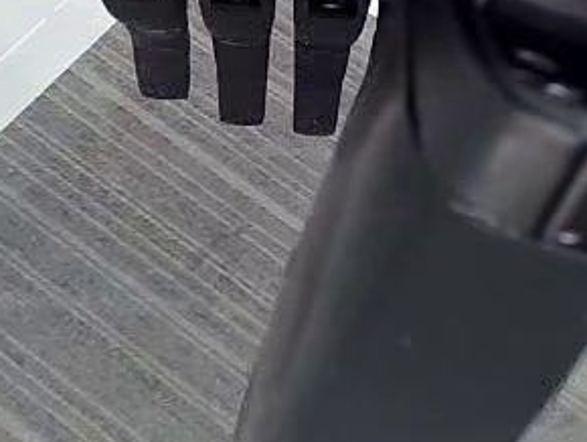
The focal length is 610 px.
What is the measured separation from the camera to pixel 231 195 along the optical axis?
27.94 inches

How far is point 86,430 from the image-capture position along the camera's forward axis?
64.2 centimetres

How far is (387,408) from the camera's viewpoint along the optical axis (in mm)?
65

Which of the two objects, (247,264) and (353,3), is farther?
(247,264)

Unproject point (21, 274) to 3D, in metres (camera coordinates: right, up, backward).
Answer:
(-0.283, -0.052, -0.681)

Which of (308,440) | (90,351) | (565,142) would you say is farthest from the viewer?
(90,351)

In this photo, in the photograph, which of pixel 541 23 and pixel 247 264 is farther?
pixel 247 264

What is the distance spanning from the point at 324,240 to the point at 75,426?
64.7cm

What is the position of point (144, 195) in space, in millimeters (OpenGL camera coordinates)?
(-166, 31, -707)

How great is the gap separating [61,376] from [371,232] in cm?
66.0

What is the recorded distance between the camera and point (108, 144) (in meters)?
0.720

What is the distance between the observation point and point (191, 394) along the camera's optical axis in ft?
2.146

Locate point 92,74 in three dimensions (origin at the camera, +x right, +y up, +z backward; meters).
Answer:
(-0.242, 0.178, -0.743)

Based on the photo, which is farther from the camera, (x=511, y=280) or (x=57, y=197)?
(x=57, y=197)

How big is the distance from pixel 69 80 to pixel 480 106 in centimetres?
76.4

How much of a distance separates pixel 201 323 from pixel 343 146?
2.060 ft

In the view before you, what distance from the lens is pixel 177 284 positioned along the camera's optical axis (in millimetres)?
682

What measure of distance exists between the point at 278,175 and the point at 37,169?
0.267m

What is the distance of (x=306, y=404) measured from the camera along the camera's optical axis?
75 millimetres

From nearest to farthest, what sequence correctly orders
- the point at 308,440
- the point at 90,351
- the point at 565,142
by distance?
the point at 565,142
the point at 308,440
the point at 90,351

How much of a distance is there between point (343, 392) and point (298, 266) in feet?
0.047

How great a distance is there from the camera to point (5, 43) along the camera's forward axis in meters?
0.656

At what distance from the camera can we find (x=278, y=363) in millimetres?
78
